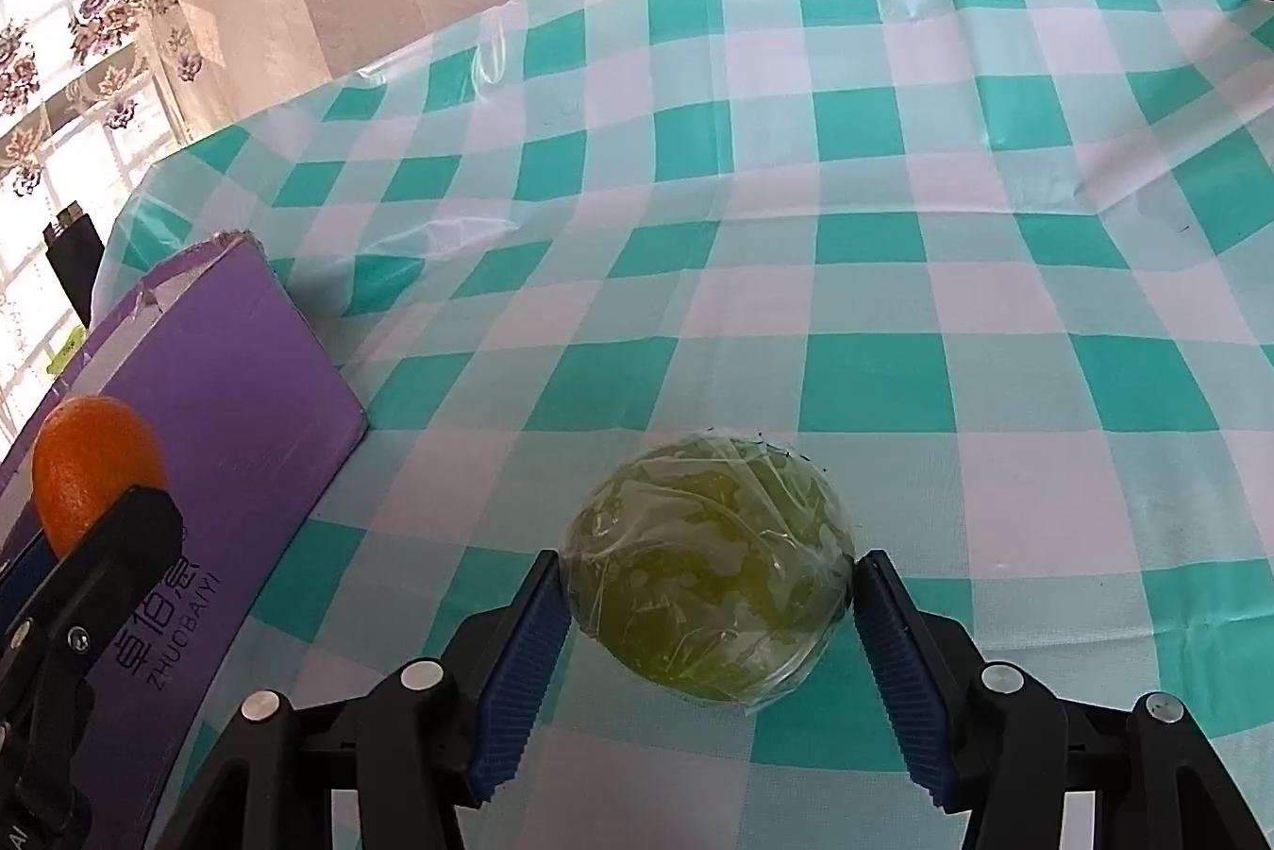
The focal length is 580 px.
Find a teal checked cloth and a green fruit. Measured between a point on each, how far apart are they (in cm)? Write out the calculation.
Teal checked cloth: at (1088, 263), depth ≈ 24.6 cm
Green fruit: at (706, 566), depth ≈ 9.5 cm
Offset across the image ≈ 22.0 cm
Depth offset = 24.6 - 9.5 = 15.1 cm
Straight-line distance = sqrt(offset across the image^2 + depth offset^2) = sqrt(22.0^2 + 15.1^2) = 26.7 cm
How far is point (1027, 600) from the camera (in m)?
0.143
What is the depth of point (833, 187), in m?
0.334
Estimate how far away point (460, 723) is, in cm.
6.8
